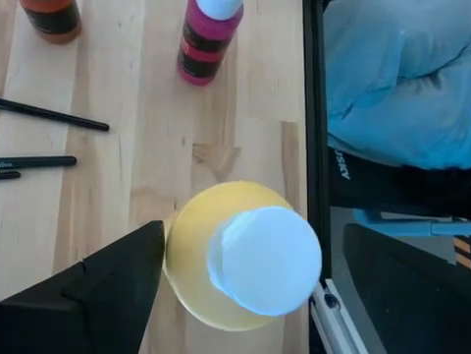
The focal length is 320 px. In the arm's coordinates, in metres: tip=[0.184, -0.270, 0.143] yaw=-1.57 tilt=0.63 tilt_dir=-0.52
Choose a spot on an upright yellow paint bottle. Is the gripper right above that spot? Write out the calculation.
Upright yellow paint bottle: at (238, 258)
Where the gripper would land: (255, 235)
Error right in the picture ≈ -0.020 m
Error up in the picture ≈ -0.006 m
Picture right, in the arm's axes = (cos(yaw), sin(yaw)) = (cos(-1.57), sin(-1.57)) = (0.001, -1.000)
Picture up, in the arm's axes = (-sin(yaw), cos(yaw)) = (1.000, 0.001)
Move = error right · picture right + error up · picture up = -0.020 · (0.001, -1.000) + (-0.006) · (1.000, 0.001) = (-0.006, 0.020) m
Goal = tip + move = (0.184, -0.270) + (-0.006, 0.020) = (0.178, -0.250) m
Length of the move = √((-0.006)² + 0.020²) = 0.021 m
Lined up (within 0.02 m)? 0.021 ≥ 0.02, so no
